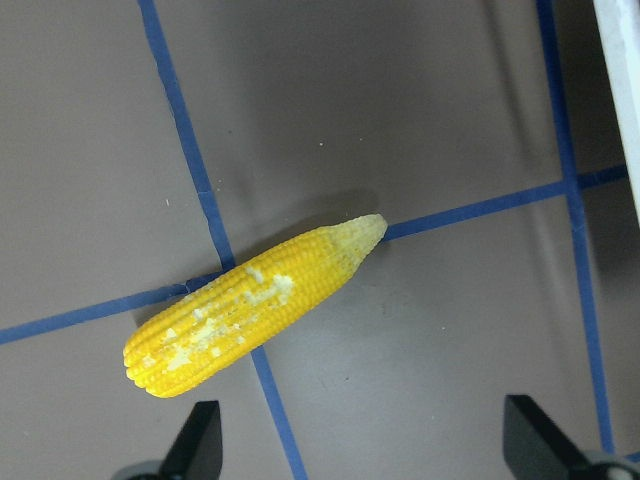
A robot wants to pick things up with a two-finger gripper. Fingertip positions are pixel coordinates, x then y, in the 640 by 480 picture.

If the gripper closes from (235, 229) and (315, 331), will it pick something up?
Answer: Yes

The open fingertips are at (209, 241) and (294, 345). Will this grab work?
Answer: Yes

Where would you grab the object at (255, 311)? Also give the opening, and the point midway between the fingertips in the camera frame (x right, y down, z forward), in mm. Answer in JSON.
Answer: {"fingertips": [[230, 247], [291, 332]], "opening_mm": 70, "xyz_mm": [-40, 32, 302]}

